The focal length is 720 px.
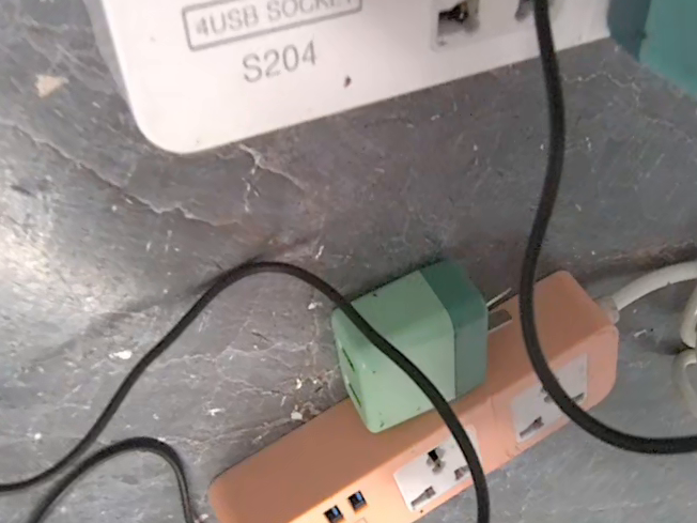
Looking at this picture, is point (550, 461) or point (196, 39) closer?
point (196, 39)

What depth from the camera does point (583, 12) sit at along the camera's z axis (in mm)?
167

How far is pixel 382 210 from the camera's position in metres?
0.22

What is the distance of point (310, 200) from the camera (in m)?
0.20

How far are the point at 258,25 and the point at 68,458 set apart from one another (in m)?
0.14

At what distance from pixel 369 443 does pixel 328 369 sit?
0.092 feet

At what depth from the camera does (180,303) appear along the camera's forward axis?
20.4cm

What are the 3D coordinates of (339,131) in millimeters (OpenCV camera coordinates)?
(-2, -31, 194)

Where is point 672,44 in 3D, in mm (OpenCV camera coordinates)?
(69, -42, 152)

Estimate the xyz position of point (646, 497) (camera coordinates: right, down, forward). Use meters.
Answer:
(0.209, 0.155, 0.475)

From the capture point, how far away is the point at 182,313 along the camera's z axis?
0.674 ft

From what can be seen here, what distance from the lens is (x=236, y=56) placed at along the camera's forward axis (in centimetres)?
13.7

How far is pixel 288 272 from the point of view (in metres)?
0.21

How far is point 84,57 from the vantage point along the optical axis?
15.7cm

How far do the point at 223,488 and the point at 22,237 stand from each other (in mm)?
115

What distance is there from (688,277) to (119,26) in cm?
26.2

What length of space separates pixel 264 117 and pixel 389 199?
2.95 inches

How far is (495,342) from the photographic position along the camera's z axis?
25.7 centimetres

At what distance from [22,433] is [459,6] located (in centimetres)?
15.7
